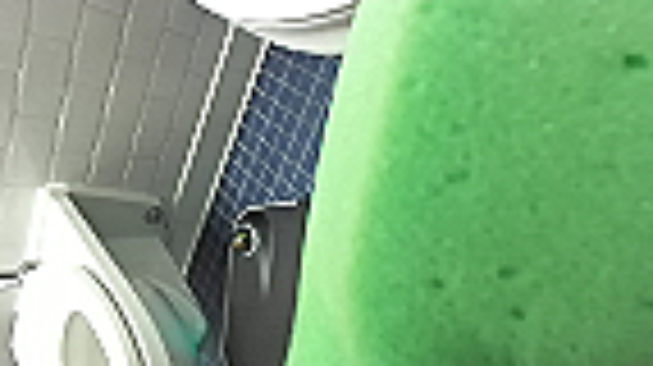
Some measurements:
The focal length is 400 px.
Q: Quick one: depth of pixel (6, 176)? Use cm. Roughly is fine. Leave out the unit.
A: 83
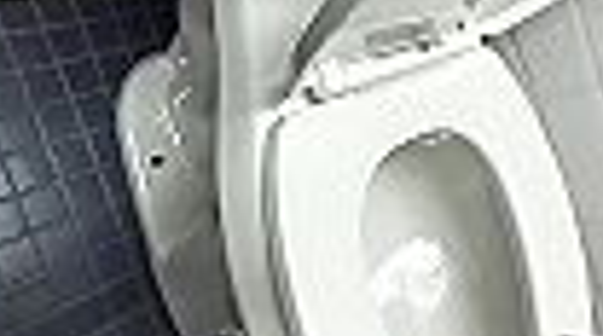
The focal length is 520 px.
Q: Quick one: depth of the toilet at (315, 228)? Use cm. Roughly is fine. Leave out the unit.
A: 37
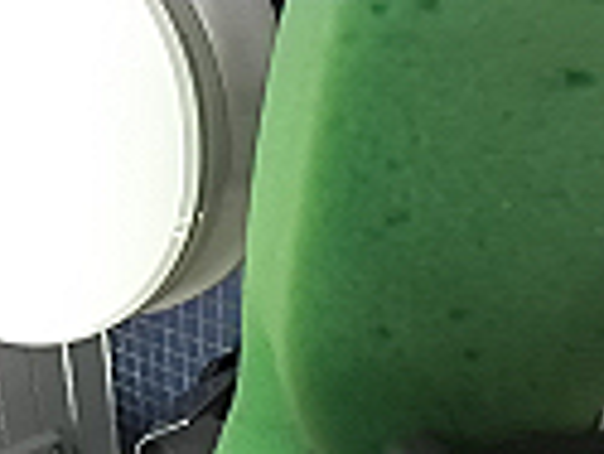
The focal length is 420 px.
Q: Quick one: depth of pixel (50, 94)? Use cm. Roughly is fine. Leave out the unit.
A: 25
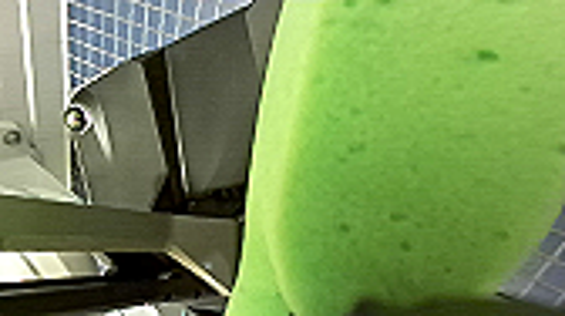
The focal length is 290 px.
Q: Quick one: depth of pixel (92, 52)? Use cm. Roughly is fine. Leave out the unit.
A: 87
